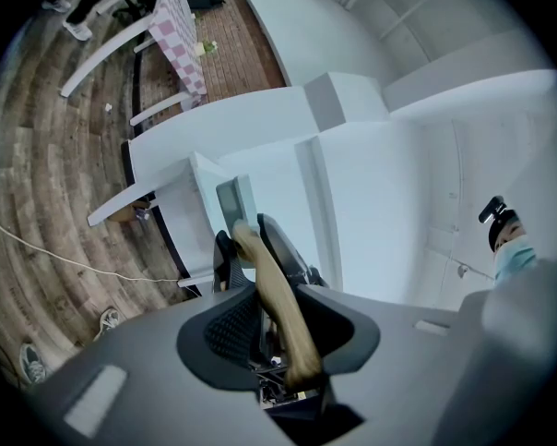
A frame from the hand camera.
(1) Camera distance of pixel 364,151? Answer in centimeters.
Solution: 96.9 cm
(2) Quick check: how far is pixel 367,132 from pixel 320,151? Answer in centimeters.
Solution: 50.0 cm
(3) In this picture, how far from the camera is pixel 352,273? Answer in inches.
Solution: 48.5 in
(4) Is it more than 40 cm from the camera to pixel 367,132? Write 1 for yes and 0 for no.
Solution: 1
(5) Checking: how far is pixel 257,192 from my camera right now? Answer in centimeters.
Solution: 106.1 cm
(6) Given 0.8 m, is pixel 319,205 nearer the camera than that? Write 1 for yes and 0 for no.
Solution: 0
